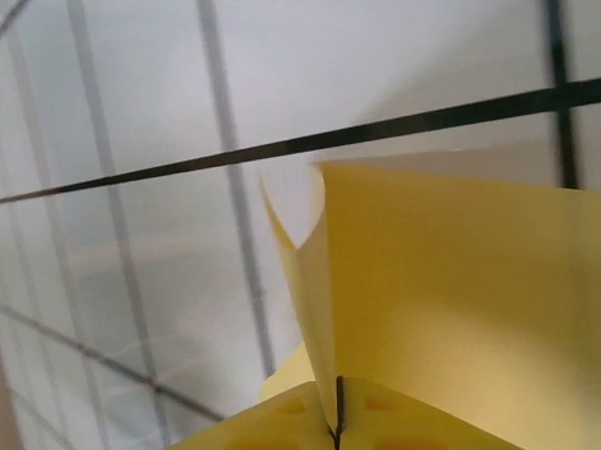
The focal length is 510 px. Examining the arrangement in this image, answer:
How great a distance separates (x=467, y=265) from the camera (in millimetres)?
102

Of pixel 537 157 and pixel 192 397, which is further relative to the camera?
pixel 192 397

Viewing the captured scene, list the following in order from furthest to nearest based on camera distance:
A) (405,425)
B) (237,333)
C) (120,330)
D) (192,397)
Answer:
(120,330)
(192,397)
(237,333)
(405,425)

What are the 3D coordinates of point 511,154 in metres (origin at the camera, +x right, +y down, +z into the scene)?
(0.039, -0.013, 0.091)

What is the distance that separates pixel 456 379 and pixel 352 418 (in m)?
0.046

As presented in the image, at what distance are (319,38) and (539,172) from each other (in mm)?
61

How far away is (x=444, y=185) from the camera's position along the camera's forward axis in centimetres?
10.2

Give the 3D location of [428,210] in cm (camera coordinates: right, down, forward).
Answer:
(2.7, -0.3, 10.6)

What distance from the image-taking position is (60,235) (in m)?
0.308

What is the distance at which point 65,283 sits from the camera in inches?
12.61

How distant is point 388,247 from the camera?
11.6 centimetres

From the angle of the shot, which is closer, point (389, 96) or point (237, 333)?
point (389, 96)

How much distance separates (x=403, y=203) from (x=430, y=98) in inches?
0.92

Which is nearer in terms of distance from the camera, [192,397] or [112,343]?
[192,397]

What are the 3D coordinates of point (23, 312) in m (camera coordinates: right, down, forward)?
(-0.233, 0.074, 0.434)

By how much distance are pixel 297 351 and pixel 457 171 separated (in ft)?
0.261

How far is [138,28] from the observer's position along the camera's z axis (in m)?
0.185

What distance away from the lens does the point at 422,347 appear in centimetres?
11.5

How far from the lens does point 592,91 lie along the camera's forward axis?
78mm

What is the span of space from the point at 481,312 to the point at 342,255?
0.125 ft

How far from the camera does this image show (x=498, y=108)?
91 millimetres

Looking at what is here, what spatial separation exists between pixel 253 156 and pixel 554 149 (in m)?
0.087

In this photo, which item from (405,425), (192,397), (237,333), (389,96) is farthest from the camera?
(192,397)
